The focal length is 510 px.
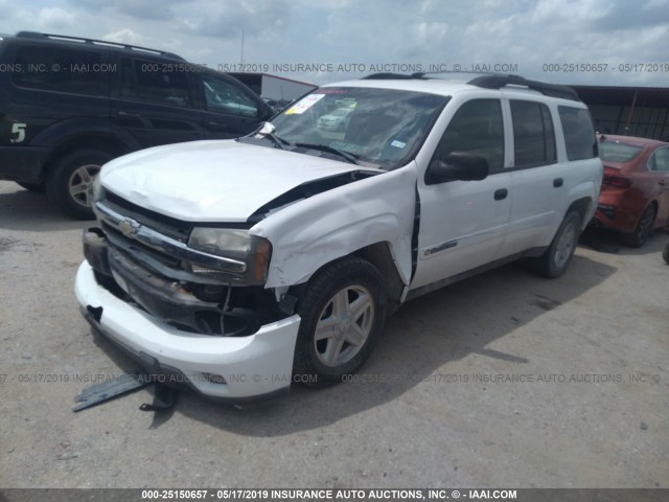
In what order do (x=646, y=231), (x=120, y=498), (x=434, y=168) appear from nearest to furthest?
1. (x=120, y=498)
2. (x=434, y=168)
3. (x=646, y=231)

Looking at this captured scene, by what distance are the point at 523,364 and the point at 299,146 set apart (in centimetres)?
225

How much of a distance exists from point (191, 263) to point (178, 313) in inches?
10.5

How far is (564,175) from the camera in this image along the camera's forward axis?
493 cm

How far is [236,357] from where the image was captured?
2.50 meters

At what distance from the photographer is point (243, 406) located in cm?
263

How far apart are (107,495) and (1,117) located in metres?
4.54

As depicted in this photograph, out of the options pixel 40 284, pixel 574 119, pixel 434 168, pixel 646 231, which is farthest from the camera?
pixel 646 231

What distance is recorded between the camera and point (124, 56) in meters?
5.99

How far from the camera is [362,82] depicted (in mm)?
4266

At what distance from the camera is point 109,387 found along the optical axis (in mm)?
2887

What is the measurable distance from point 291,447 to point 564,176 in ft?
12.4

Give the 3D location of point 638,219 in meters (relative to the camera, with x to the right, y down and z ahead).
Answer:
(4.22, -0.44, 7.12)

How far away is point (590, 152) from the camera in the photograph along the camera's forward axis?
5.55 metres

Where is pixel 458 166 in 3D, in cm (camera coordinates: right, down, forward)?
(79, -53, 326)

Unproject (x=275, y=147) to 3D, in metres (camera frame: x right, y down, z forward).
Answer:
(-0.43, -0.76, 3.78)

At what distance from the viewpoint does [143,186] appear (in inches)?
113

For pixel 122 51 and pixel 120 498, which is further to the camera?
pixel 122 51

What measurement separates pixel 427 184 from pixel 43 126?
4.30 meters

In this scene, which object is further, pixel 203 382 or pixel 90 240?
pixel 90 240

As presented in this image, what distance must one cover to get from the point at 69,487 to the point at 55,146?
428 centimetres

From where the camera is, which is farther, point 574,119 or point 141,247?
point 574,119

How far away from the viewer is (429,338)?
390 cm
